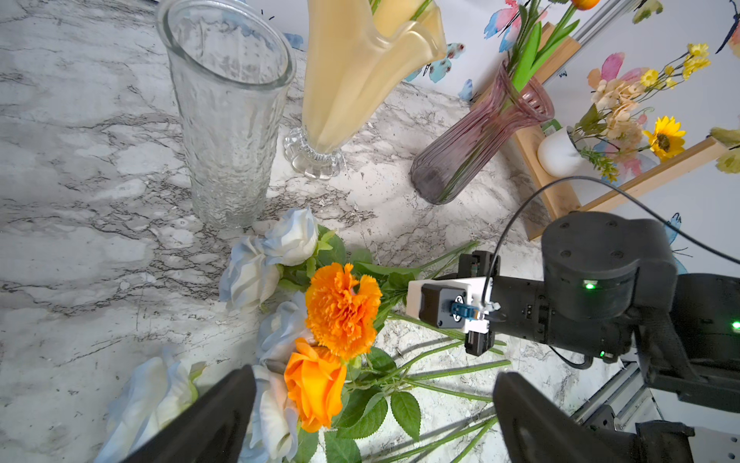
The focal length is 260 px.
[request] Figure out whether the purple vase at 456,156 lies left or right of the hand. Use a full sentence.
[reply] Compared with the jaws, the purple vase at 456,156 is off to the right.
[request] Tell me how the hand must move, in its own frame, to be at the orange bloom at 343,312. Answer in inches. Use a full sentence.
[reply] In the tool frame, the offset from the fingertips to the orange bloom at 343,312 is 0.8 inches to the left, 1.6 inches down and 3.1 inches forward.
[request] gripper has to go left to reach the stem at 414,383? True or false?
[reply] False
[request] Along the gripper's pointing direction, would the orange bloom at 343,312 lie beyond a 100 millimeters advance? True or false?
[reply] False
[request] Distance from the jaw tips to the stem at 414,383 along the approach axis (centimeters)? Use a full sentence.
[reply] The approach-axis offset between the TCP and the stem at 414,383 is 15.5 centimeters.
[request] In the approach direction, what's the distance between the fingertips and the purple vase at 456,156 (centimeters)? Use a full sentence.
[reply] The axial distance from the jaws to the purple vase at 456,156 is 33.9 centimeters.
